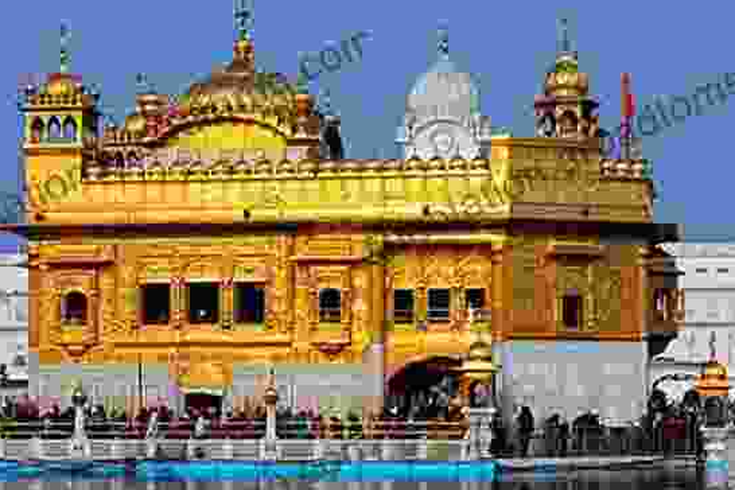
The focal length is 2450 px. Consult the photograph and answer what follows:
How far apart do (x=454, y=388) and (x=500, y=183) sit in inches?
337

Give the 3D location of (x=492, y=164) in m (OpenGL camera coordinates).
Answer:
(2.27, 1.46, -44.82)

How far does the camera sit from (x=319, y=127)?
47.5 m

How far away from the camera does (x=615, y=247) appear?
4585 cm

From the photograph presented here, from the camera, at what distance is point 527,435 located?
4188cm

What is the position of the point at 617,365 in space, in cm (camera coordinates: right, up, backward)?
(464, -224, -4567)

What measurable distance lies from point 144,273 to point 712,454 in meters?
11.4

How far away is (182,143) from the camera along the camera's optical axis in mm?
48023

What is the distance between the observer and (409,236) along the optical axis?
149ft

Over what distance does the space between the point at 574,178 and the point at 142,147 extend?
9.06m

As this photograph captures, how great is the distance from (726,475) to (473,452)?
4778 mm

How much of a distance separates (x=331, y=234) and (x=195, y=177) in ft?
9.55

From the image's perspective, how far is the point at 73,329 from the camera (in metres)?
46.9

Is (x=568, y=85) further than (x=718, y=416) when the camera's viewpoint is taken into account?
Yes

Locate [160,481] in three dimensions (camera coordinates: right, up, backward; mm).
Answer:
(-3367, -3849, -39993)

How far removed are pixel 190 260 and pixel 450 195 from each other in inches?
202

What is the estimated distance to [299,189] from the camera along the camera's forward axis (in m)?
45.9

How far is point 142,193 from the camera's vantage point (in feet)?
153

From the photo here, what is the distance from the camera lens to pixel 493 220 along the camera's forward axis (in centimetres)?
4447
